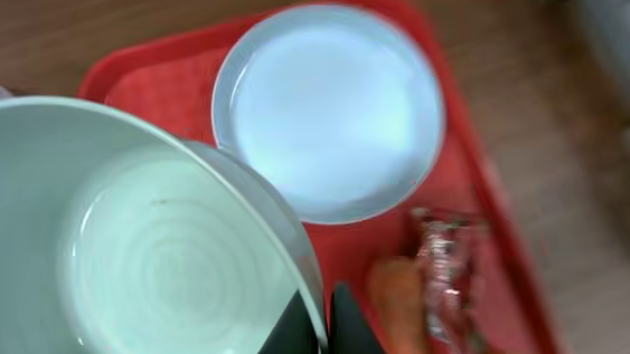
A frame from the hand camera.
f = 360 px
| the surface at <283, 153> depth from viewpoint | 0.300 m |
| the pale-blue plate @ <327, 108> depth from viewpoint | 0.309 m |
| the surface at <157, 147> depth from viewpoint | 0.106 m |
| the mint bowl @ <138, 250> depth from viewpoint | 0.116 m |
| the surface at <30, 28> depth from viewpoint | 0.313 m |
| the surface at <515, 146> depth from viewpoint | 0.321 m |
